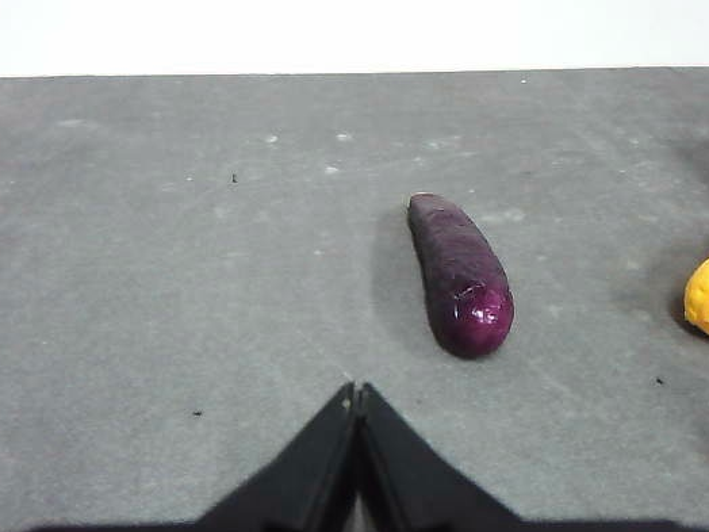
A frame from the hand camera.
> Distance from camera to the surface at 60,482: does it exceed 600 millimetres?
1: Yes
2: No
2
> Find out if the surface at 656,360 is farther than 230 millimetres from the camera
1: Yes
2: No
1
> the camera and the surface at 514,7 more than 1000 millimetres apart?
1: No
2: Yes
1
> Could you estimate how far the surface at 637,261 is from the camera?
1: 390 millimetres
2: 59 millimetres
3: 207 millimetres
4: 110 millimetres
1
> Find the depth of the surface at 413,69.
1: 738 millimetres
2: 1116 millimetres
1
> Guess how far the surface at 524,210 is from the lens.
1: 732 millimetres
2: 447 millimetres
2
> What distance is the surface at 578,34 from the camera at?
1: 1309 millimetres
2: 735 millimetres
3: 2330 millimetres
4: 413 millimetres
2
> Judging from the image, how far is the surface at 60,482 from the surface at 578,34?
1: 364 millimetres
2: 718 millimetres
2
